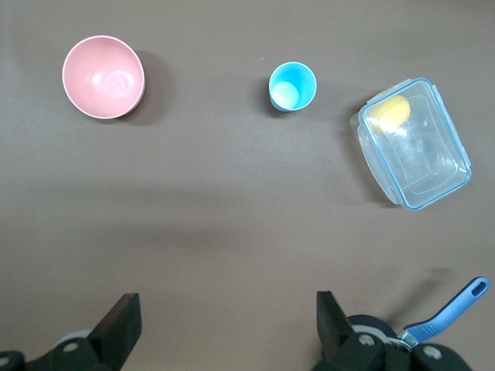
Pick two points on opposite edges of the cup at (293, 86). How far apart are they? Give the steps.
True size ≈ 8.7 cm
Edges: (293, 62), (293, 110)
Size in the image = 110 - 62 = 48 px
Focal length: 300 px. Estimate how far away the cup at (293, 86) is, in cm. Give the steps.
Depth = focal length * true size / size in the image = 300 * 8.7 / 48 = 54.4 cm
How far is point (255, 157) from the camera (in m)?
0.57
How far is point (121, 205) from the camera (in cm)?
56.6
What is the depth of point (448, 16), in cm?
55.3
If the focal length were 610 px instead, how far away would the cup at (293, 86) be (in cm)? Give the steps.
Depth = focal length * true size / size in the image = 610 * 8.7 / 48 = 110.6 cm
